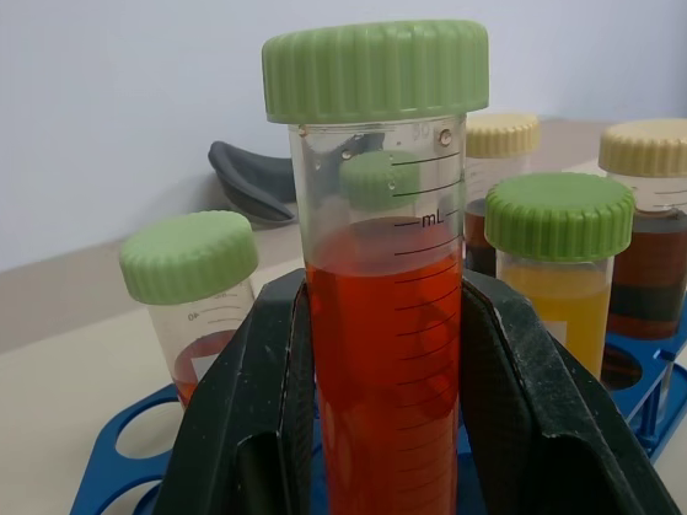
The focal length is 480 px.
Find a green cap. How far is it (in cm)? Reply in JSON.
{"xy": [186, 259], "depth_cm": 12.3}
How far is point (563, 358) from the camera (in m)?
0.07
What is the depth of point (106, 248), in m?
0.49
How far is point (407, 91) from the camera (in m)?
0.07
